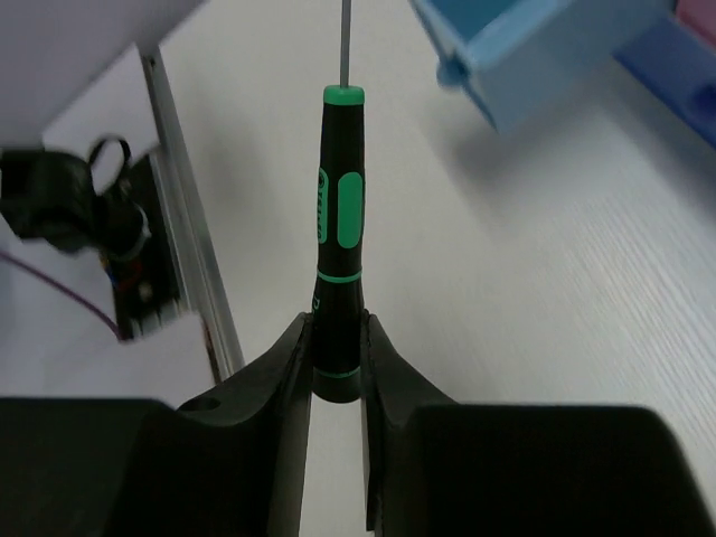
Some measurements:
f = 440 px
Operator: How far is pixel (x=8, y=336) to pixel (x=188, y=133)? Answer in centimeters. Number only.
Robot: 40.6
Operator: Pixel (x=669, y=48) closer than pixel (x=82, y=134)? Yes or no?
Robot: yes
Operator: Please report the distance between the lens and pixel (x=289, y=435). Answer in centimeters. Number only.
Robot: 8.0
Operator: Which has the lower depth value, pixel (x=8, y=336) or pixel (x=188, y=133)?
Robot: pixel (x=188, y=133)
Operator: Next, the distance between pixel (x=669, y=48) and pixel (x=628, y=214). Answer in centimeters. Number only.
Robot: 10.0
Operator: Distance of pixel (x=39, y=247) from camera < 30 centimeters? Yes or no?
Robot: no
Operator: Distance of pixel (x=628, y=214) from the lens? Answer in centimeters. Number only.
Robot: 29.3
